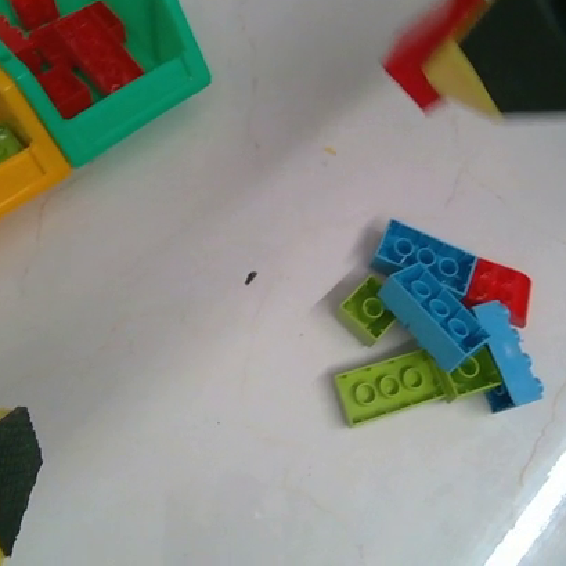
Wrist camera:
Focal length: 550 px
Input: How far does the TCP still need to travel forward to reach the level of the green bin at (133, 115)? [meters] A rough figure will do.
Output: 0.30 meters
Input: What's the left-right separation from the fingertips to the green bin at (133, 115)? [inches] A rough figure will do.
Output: 4 inches left
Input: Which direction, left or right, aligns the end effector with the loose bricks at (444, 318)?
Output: right
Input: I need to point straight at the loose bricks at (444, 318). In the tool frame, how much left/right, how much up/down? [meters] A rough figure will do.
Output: 0.09 meters right, 0.12 meters down
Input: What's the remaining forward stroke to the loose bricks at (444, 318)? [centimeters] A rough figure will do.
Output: 21 centimeters
